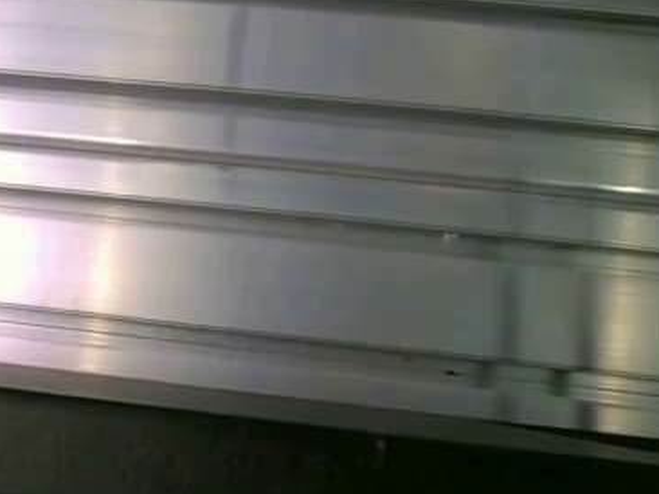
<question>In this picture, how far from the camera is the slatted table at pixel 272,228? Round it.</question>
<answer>Around 22 centimetres.</answer>
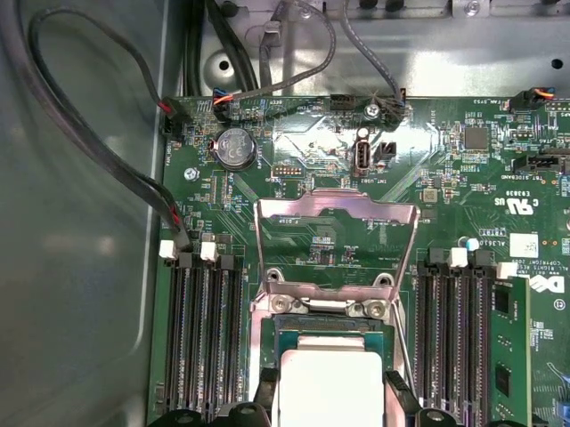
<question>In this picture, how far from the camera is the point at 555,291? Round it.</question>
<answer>Around 17 centimetres.</answer>
